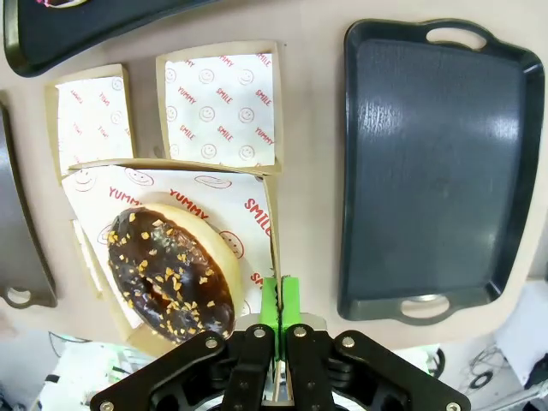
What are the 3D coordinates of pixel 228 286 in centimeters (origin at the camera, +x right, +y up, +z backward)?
(-2.2, -3.4, -14.2)

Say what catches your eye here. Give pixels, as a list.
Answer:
- held box [163, 163]

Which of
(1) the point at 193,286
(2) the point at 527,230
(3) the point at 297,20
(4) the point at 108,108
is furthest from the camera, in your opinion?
(2) the point at 527,230

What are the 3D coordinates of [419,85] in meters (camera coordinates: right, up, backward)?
(0.169, 0.149, -0.314)

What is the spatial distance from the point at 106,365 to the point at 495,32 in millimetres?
1054

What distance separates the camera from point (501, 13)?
26.5cm

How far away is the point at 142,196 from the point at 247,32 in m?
0.250

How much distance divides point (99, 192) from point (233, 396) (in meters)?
0.130

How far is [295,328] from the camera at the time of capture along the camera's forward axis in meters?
0.105

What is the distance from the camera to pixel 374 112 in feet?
1.083

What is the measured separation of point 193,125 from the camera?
1.140 feet

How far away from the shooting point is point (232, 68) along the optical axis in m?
0.320

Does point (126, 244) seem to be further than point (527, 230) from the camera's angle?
No

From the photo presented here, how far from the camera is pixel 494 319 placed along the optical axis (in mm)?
465

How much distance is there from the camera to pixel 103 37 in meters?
0.290

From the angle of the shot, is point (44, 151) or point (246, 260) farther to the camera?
point (44, 151)

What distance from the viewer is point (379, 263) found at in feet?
1.339

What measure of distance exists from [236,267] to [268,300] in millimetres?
32
